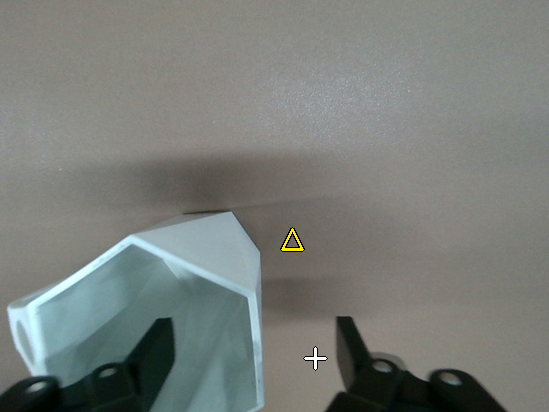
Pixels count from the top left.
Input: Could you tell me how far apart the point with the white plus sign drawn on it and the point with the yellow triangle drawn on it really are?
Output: 3.4 inches
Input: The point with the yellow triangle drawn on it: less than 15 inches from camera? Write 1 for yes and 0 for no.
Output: 1
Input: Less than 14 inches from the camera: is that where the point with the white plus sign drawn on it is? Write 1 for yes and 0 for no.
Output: 1
